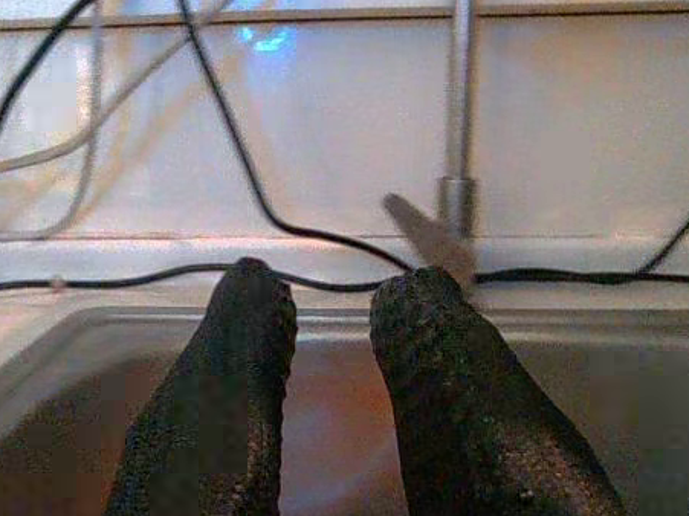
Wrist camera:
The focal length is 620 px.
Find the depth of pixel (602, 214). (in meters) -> ~0.474 meters
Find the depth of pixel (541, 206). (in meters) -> ~0.473 meters
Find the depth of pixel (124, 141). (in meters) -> ~0.445 meters
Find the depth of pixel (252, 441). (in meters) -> ~0.063 meters
